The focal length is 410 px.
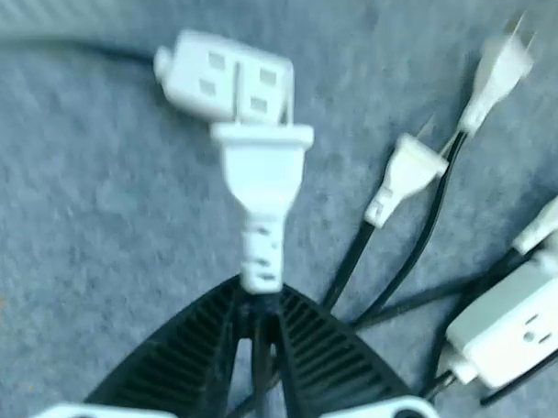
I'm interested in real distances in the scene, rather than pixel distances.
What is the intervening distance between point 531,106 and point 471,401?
135mm

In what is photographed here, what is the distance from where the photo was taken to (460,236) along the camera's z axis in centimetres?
18.3

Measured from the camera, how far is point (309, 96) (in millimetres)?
184

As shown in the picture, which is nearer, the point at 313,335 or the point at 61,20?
the point at 313,335

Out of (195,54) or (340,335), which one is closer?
(340,335)

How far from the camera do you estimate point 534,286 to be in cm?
16.1

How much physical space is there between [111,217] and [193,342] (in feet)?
0.340

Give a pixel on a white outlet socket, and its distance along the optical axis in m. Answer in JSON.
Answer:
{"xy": [228, 76], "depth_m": 0.164}

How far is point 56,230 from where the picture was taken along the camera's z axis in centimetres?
18.2

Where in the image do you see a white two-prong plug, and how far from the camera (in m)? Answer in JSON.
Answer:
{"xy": [260, 179], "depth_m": 0.108}

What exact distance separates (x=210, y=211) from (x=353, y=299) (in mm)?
74

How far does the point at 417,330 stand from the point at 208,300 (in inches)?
4.36

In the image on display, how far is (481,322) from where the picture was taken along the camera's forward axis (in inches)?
6.49

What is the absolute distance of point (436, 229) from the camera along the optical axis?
183 mm

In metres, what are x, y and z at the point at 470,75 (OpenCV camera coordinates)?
(0.086, -0.060, 0.185)

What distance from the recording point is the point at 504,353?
160 mm

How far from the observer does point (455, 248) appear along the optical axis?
0.600 feet

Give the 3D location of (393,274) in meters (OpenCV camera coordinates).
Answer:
(0.051, 0.029, 0.182)
